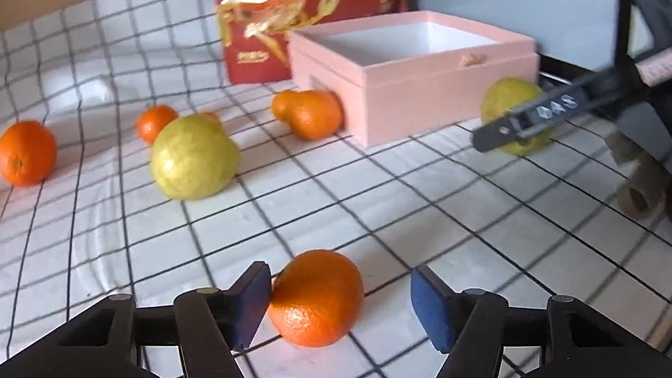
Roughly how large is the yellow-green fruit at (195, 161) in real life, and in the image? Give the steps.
Real size ≈ 6.1 cm
Edge pixels: (167, 124), (218, 193)
Size in the image = √((218 − 167)² + (193 − 124)²) = 86 px
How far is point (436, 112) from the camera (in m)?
0.336
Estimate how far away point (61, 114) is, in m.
0.379
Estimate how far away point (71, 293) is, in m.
0.205
